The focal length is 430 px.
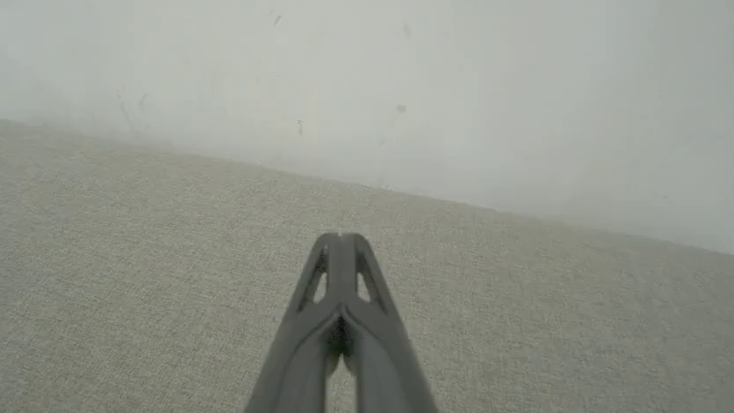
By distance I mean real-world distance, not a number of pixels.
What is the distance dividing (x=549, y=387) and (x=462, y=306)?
7.2 centimetres

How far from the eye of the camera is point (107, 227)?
0.328 m

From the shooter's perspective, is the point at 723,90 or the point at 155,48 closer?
the point at 723,90

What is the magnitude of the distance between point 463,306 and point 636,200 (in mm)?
325

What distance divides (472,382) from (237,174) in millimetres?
302

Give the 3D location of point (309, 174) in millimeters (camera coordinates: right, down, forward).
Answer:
(-78, -44, 585)

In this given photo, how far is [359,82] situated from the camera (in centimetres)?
50.2

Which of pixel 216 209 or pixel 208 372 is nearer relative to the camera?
pixel 208 372

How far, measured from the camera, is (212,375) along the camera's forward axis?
23.0cm

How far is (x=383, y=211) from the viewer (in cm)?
39.8

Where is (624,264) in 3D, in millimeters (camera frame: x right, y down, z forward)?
(215, 48, 367)

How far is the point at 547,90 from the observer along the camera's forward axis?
0.462 meters

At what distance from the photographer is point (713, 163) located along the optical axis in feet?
1.514

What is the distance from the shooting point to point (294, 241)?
1.109 feet

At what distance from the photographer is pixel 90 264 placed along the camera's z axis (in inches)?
11.40

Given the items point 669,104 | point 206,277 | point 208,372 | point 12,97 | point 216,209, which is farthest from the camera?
point 12,97

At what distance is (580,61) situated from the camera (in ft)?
1.442

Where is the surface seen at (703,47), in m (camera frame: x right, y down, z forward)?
(0.310, -0.147, 0.408)

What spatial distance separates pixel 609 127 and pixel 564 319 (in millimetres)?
262

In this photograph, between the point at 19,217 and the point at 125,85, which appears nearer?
the point at 19,217

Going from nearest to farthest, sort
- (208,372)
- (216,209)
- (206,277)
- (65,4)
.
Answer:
(208,372) → (206,277) → (216,209) → (65,4)

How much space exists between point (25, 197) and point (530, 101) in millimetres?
492

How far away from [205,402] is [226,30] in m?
0.429
